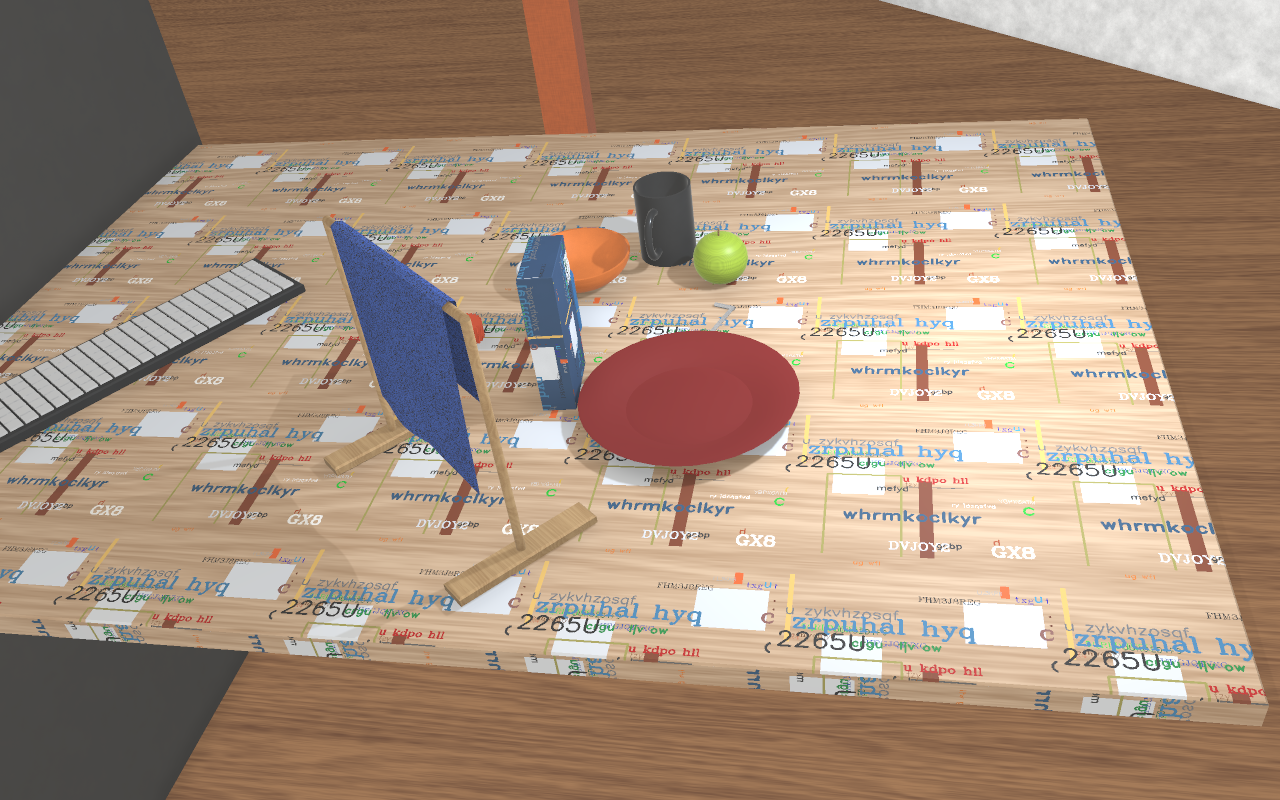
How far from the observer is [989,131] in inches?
67.34

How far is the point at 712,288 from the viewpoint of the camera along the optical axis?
4.739 ft

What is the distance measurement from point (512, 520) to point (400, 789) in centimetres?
107.3

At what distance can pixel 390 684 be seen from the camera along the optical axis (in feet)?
6.940

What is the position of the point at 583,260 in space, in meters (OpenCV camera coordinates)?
(-0.077, -0.190, 1.527)

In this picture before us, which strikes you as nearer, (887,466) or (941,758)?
(887,466)

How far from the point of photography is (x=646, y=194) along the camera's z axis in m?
1.505

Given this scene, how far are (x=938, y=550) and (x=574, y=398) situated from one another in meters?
0.438

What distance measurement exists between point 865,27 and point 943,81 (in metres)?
0.646

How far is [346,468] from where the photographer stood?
122.7 cm

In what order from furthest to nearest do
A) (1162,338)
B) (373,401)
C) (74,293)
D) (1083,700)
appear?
(1162,338) > (74,293) > (373,401) > (1083,700)

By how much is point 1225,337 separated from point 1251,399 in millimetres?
240

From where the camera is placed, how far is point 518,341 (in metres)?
1.397

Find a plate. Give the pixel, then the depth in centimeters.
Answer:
(688, 398), 125.9 centimeters

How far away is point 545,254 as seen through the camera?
120.7 cm

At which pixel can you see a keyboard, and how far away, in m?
(138,348), 1.453 m

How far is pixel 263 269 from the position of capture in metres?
1.585

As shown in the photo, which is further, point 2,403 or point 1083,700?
point 2,403

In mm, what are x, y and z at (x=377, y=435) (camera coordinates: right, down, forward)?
(-293, 40, 1257)
